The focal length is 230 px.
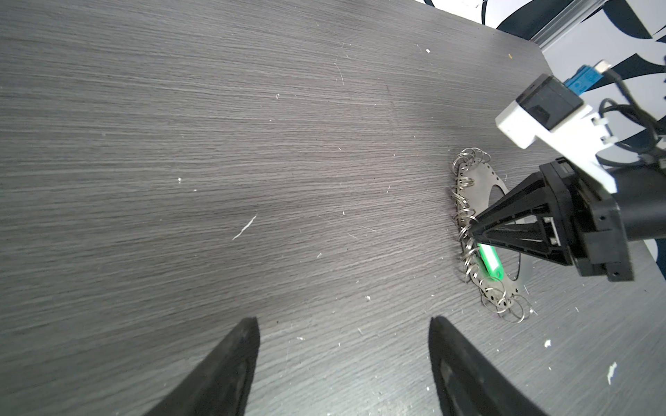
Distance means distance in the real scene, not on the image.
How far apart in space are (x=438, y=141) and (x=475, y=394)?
0.280 m

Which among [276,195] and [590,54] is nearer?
[276,195]

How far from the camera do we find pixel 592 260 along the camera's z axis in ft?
0.577

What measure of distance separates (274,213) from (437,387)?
0.149 metres

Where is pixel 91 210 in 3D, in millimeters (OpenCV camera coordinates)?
(-157, 7, 146)

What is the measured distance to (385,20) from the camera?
13.43 inches

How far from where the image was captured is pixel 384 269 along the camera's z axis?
0.211 meters

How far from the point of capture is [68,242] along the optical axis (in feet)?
0.450

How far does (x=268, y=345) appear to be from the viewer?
0.521 feet

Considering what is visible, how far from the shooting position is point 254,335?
0.098 m

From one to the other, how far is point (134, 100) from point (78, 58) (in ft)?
0.147

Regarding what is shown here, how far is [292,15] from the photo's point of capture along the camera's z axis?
0.270 meters

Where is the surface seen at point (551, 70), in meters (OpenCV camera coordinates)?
(0.528, -0.302, 0.584)

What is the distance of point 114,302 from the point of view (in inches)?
5.38

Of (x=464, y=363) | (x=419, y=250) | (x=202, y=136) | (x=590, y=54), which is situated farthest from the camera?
(x=590, y=54)

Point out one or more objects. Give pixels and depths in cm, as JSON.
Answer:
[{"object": "tabletop", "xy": [216, 144], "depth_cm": 18.8}]

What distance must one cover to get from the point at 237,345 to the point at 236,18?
27.9 centimetres

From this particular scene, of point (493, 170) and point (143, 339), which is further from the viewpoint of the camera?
point (493, 170)
